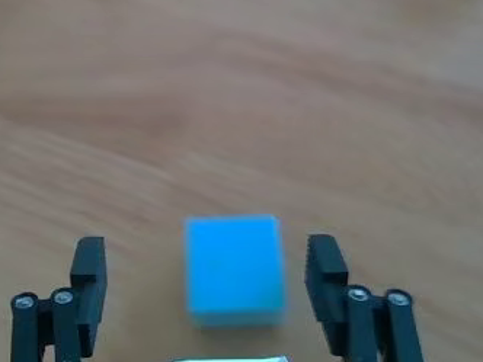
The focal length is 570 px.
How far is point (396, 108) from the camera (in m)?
0.24
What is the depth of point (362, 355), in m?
0.12
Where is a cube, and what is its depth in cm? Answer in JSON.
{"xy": [233, 253], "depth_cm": 18.4}
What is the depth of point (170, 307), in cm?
20.7
